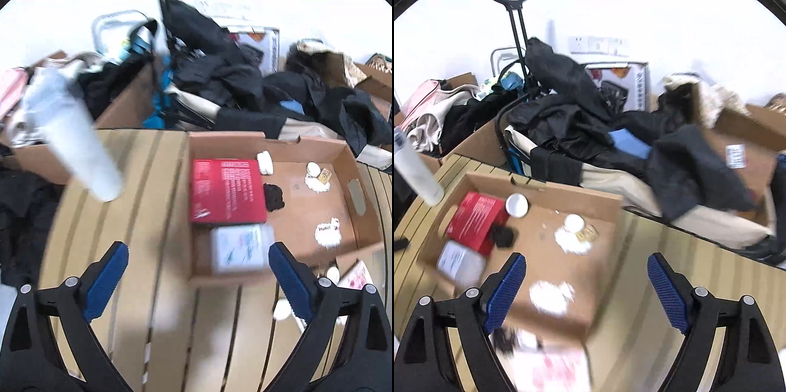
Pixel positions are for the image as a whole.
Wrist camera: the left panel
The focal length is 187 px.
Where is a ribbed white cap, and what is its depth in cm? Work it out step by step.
Pixel: (265, 158)
Endpoints: (262, 151), (268, 175)
Apparent size = sqrt((268 - 262)^2 + (175 - 151)^2) = 25 px
Real size: about 4.1 cm
Depth = focal length * real size / apparent size = 187 * 4.1 / 25 = 30.7 cm
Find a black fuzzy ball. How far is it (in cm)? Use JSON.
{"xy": [273, 193], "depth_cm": 26.6}
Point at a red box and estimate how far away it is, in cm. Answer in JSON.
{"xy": [226, 191], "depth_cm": 26.1}
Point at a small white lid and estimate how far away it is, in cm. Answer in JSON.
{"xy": [313, 167], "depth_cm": 30.8}
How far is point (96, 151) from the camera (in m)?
0.221
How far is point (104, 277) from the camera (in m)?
0.075
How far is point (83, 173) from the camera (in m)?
0.227
